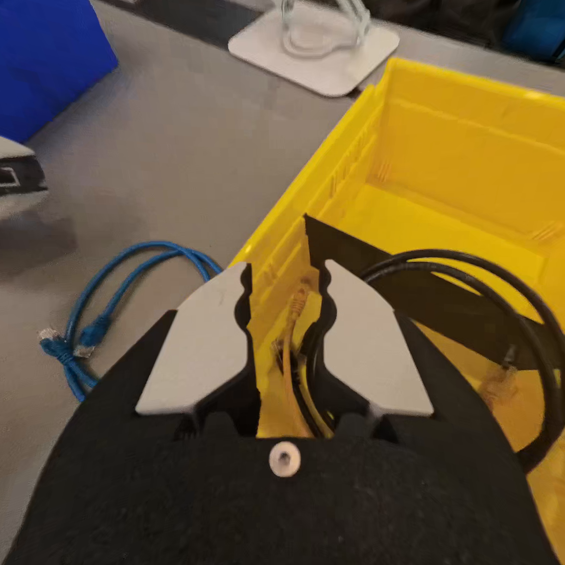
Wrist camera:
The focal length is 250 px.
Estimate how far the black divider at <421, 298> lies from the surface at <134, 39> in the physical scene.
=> Roughly 61.5 centimetres.
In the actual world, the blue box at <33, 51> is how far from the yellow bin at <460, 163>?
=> Roughly 51.7 centimetres.
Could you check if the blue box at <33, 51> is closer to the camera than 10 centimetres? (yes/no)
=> No.
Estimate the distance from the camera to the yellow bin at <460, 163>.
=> Roughly 22.2 centimetres.
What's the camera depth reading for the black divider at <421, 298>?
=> Roughly 19.1 centimetres.
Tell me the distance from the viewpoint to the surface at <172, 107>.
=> Roughly 36.6 centimetres.
